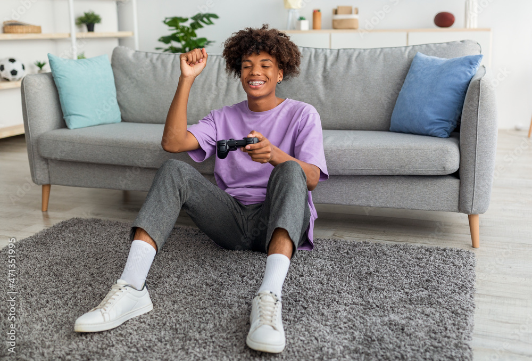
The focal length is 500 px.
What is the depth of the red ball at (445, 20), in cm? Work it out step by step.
Edge pixels: (433, 19), (454, 19)
Actual span ≈ 18.8 cm
Span in the image = 454 − 433 = 21 px
Depth = focal length × actual span / span in the image = 500 × 18.8 / 21 = 447.6 cm
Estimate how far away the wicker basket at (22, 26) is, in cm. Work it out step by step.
Edge pixels: (2, 26), (41, 27)
Actual span ≈ 32.4 cm
Span in the image = √((41 − 2)² + (27 − 26)²) = 39 px
Depth = focal length × actual span / span in the image = 500 × 32.4 / 39 = 415.4 cm
